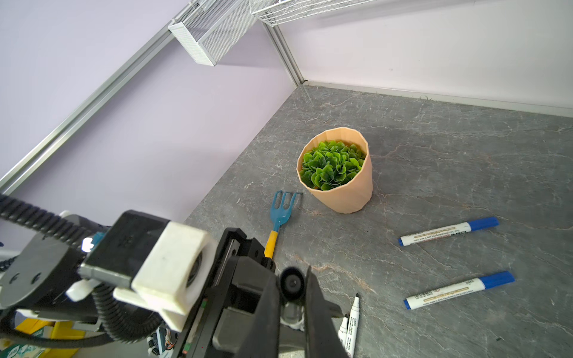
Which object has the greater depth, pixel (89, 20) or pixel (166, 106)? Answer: Pixel (166, 106).
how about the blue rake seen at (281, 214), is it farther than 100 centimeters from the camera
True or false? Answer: False.
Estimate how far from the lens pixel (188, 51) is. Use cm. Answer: 56.1 centimeters.
